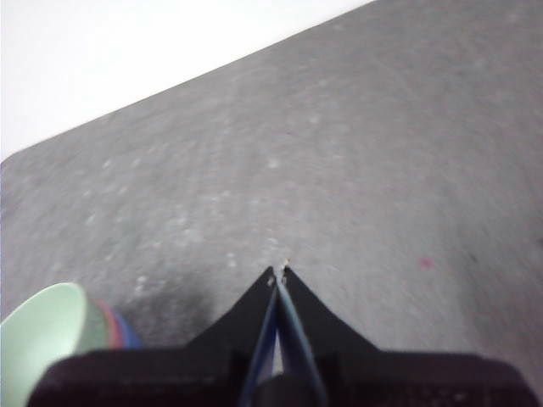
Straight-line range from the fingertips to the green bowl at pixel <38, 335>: 32.4 cm.
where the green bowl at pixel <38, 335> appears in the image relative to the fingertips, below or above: Below.
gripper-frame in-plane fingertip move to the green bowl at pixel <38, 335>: Left by 21.9 cm, down by 16.8 cm.
